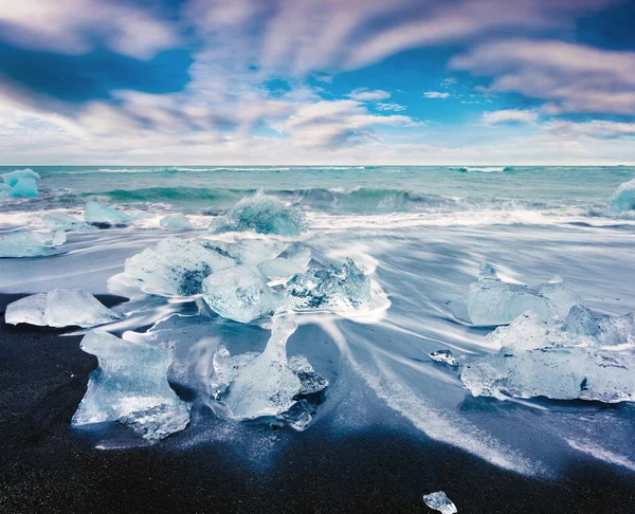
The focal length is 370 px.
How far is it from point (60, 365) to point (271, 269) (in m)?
2.11

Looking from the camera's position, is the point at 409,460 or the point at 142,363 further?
the point at 142,363

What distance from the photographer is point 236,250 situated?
417 centimetres

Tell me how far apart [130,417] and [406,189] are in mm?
16381

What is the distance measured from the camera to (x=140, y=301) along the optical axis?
3.32 metres

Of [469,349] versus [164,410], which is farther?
[469,349]

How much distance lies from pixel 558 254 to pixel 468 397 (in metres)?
4.86

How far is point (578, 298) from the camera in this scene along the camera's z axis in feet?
9.55

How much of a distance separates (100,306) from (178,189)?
13428 mm

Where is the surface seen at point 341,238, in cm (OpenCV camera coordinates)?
(45, -35, 711)

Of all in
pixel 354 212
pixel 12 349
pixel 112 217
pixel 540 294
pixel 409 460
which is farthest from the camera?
pixel 354 212

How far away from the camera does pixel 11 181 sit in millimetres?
13211

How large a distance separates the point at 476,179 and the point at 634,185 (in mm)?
17658

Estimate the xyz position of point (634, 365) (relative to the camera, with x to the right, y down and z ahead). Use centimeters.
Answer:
(175, 60, 207)

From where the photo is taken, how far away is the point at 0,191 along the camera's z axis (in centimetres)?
1236

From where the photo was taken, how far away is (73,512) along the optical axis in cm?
129

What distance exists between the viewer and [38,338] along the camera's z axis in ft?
8.23

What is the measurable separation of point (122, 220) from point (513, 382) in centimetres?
836

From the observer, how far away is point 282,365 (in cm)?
190

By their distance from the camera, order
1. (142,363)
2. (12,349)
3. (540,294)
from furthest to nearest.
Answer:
(540,294), (12,349), (142,363)

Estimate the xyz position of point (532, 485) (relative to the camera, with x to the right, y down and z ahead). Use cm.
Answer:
(84, 89, 146)

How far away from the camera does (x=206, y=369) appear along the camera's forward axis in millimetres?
2230

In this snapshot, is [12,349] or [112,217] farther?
[112,217]
